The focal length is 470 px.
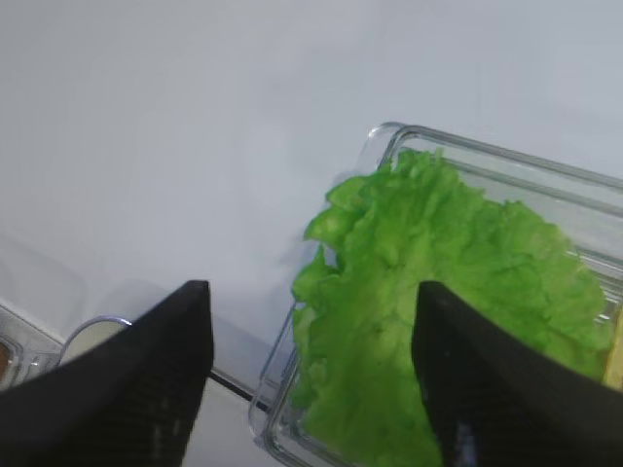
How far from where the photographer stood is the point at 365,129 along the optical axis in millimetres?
272

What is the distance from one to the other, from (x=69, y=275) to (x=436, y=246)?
24.2 centimetres

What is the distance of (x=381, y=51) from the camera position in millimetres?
283

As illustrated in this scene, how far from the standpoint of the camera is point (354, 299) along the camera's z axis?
0.531 feet

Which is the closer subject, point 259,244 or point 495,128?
point 495,128

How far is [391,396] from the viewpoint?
17.9 cm

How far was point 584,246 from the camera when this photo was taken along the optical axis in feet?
0.634

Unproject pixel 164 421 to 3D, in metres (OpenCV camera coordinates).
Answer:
(-0.028, 0.038, 0.089)

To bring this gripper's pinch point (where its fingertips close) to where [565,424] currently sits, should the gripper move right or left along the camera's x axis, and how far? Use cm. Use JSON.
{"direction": "right", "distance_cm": 3.0}

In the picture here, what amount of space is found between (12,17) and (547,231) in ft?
1.497

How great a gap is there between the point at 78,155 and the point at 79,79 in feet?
0.214

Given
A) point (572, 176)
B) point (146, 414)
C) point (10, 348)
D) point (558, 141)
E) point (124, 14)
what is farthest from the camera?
point (124, 14)

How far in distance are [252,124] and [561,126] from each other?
0.567ft

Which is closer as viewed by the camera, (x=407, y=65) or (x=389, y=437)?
(x=389, y=437)

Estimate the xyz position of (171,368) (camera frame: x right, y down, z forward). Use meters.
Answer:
(-0.028, 0.029, 0.093)

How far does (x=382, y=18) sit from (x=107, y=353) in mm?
265

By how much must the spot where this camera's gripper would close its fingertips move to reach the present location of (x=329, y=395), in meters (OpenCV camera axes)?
(0.006, 0.036, 0.043)

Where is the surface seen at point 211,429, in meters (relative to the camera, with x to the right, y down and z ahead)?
(-0.053, 0.110, 0.250)

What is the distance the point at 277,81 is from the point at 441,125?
4.26 inches

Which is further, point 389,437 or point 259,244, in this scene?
point 259,244

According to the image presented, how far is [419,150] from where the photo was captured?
188 millimetres

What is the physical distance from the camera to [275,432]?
17.2cm

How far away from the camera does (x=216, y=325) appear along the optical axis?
0.267 meters

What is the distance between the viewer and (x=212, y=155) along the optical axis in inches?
11.89

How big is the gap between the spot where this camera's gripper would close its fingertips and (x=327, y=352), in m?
0.041

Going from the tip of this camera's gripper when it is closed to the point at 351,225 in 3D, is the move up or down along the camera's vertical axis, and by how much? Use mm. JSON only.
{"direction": "up", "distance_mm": 23}

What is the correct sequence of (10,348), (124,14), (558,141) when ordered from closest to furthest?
(558,141)
(10,348)
(124,14)
